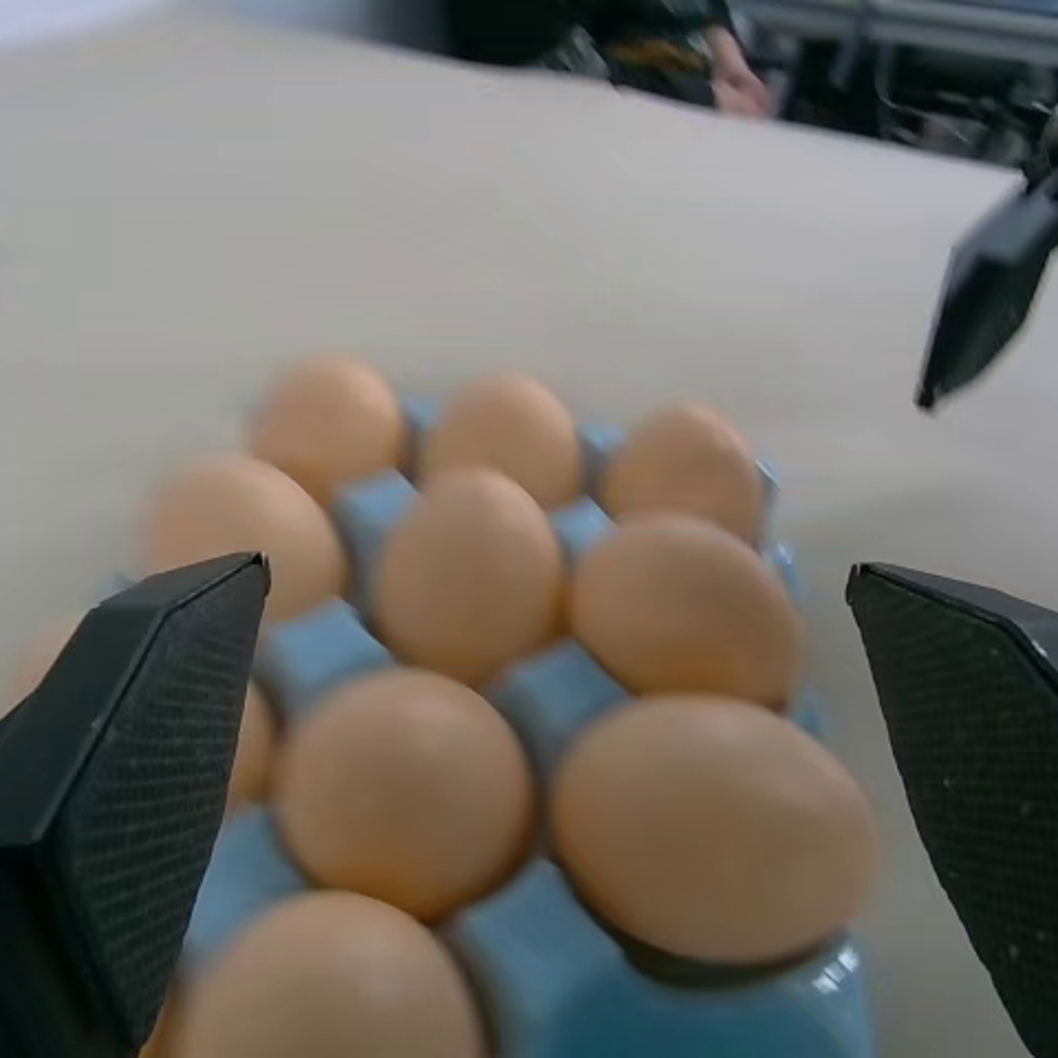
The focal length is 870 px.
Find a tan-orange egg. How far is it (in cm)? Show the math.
Position in the image: (331, 975)
Opposite edges: (203, 975), (461, 975)
Apparent span = 461 - 203 = 258 px
Physical span ~ 3.2 cm
Depth = focal length * physical span / apparent span = 870 * 3.2 / 258 = 10.8 cm
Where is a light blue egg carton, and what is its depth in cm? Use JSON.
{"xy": [560, 990], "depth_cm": 11.4}
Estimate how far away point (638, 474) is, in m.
0.205
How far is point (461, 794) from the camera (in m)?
0.126
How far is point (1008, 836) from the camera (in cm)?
7.2
